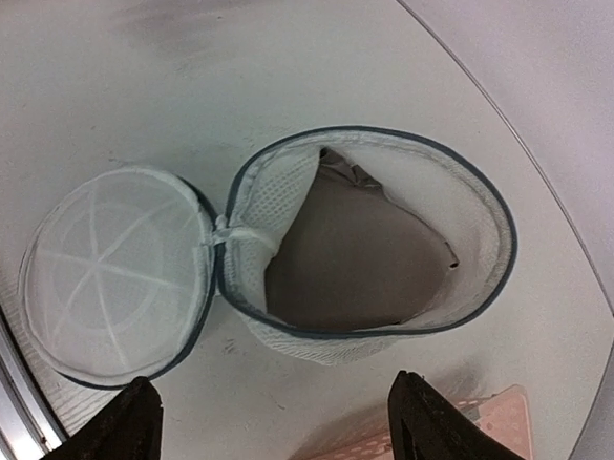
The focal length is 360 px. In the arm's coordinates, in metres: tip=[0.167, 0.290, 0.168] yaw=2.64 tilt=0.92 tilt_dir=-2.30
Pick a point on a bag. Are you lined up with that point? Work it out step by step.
Bag: at (471, 215)
Where the gripper would land if lowered straight down: (210, 380)
Gap right in the image: about 0.150 m
Gap up in the image: about 0.096 m
Image right, in the arm's axes = (cos(yaw), sin(yaw)) = (cos(2.64), sin(2.64)) = (-0.877, 0.481)
Image up, in the arm's axes = (-sin(yaw), cos(yaw)) = (-0.481, -0.877)
Move = gap right * image right + gap up * image up = 0.150 * (-0.877, 0.481) + 0.096 * (-0.481, -0.877) = (-0.178, -0.012) m
New position = tip + move = (0.167, 0.290) + (-0.178, -0.012) = (-0.011, 0.278) m
Distance to move = sqrt((-0.178)^2 + (-0.012)^2) = 0.178 m
Lined up (within 0.02 m)? 0.178 >= 0.02, so no
